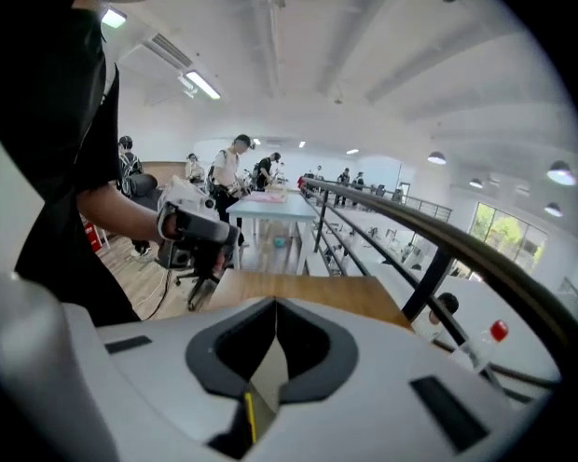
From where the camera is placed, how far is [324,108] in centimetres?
306.5

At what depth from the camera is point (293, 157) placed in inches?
176.08

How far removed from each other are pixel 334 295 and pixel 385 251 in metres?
0.358

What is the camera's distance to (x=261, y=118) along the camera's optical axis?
3210 mm

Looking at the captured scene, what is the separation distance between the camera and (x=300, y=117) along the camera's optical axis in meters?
3.223

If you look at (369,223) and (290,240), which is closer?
(290,240)

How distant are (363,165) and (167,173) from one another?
6.254 metres

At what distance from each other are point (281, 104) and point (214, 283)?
4.389 meters

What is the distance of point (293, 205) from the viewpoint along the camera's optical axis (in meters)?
1.444

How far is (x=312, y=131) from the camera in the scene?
3422 mm

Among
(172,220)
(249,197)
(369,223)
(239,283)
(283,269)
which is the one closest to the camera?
(172,220)

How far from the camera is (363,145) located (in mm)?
3546

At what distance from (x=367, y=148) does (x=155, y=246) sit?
5.552m

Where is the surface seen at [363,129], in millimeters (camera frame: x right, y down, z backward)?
(2195, -2957, -3288)

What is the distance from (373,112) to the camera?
2.986 m

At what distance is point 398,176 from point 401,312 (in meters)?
6.243

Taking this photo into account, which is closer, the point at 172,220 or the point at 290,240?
the point at 172,220

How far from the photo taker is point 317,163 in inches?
178.80

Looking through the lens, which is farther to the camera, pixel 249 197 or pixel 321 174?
pixel 321 174

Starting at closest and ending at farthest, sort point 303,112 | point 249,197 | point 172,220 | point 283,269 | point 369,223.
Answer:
1. point 172,220
2. point 249,197
3. point 283,269
4. point 303,112
5. point 369,223

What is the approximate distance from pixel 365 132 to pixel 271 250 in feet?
13.916

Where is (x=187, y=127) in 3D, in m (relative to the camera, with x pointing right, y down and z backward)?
(-2.974, -3.114, -2.972)

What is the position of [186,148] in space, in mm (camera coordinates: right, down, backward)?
(-3055, -2505, -3236)
